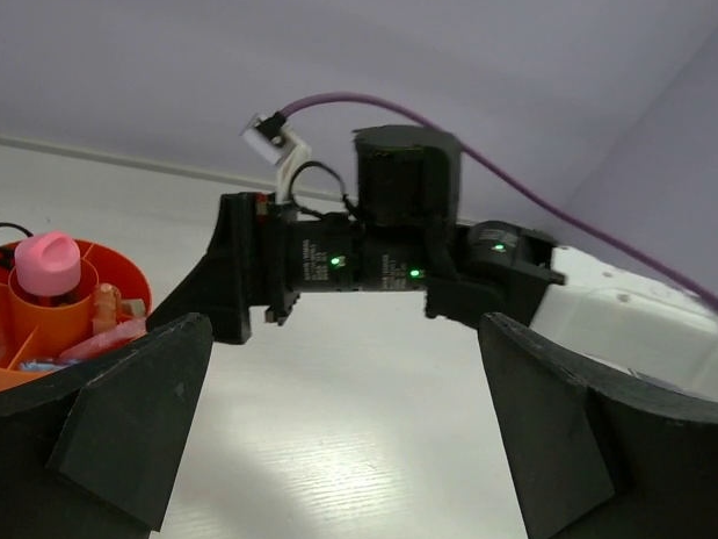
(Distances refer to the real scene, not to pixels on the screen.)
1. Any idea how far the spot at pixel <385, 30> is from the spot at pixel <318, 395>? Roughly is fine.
approximately 52cm
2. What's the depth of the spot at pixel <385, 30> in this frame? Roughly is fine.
approximately 66cm
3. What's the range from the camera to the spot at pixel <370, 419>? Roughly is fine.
approximately 53cm
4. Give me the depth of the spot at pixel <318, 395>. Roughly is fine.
approximately 52cm
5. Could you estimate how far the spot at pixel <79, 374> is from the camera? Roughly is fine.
approximately 9cm
